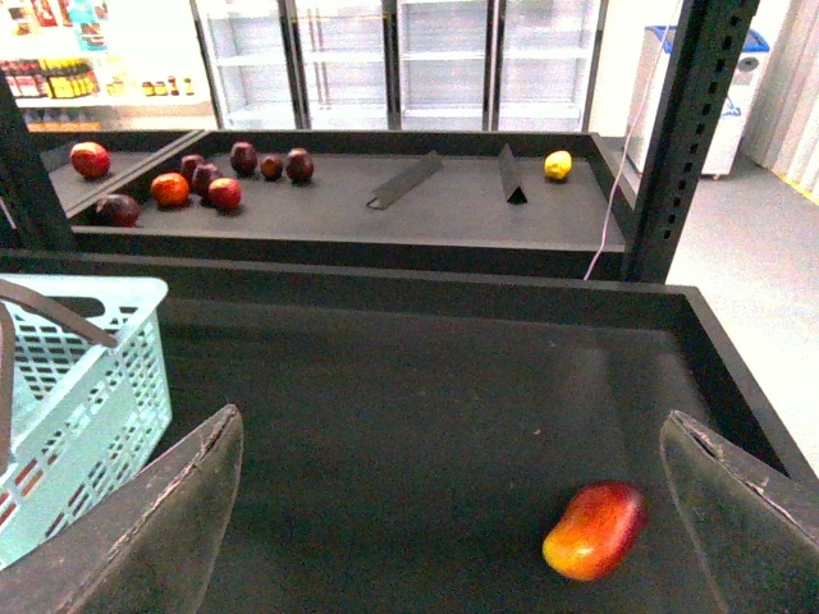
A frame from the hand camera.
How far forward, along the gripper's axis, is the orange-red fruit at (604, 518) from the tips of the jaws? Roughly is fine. 23 cm in the pointing direction.
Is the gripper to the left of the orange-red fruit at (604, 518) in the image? yes
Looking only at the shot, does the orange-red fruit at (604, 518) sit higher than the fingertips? No.
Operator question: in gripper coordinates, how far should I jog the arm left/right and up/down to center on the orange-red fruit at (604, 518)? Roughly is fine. It's 17 cm to the right and 32 cm down.
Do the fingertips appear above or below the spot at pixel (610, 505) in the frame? In the frame, the fingertips are above the spot at pixel (610, 505).
